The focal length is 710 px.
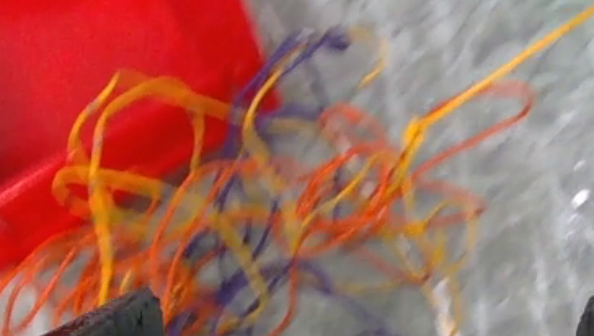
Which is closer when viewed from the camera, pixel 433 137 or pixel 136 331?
pixel 136 331

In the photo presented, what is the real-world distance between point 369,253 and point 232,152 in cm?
7.0

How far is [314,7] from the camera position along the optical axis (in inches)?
12.53

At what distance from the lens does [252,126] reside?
11.74 inches

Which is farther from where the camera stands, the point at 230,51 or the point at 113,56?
the point at 113,56

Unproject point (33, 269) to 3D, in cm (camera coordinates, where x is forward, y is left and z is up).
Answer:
(27.9, 9.8, -3.9)

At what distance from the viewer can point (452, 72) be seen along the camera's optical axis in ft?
1.039

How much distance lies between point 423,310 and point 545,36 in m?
0.144

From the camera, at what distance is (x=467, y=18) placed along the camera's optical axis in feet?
1.064

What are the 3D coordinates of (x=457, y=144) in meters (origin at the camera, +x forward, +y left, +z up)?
(0.308, -0.072, 0.011)

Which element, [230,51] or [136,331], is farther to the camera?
[230,51]

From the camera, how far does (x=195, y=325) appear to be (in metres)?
0.279

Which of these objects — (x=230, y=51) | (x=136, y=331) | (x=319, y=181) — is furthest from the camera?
(x=319, y=181)

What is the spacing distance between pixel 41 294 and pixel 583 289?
0.223 m

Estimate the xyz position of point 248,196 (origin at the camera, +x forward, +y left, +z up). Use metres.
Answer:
(0.294, 0.019, -0.012)

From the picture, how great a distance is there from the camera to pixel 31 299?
0.908ft

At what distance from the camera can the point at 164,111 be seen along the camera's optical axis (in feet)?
0.832

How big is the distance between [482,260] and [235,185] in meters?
0.109

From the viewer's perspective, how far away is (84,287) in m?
0.279

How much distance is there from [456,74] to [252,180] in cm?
10.4

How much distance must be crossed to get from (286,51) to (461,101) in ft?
0.263

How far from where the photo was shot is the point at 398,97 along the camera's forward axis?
1.021ft

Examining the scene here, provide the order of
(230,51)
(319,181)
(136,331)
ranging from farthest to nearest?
(319,181) > (230,51) > (136,331)
